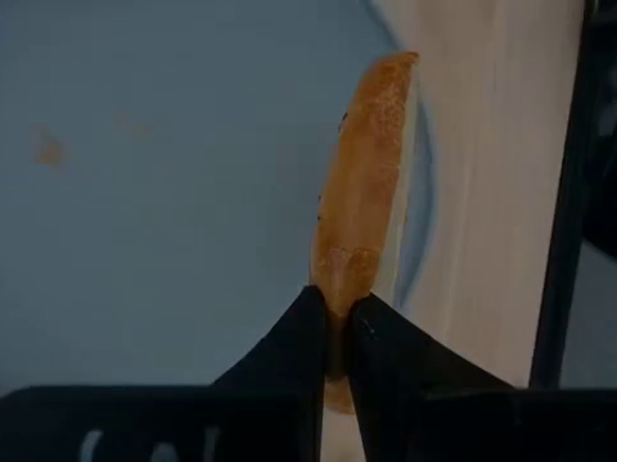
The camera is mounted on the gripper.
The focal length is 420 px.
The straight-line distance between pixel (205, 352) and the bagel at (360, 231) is 151 mm.
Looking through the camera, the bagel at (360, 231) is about 98 mm away.
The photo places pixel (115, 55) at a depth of 204 mm.
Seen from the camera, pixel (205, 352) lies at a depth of 217 mm.
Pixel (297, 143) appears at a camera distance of 222 mm.
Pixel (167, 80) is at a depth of 209 mm.
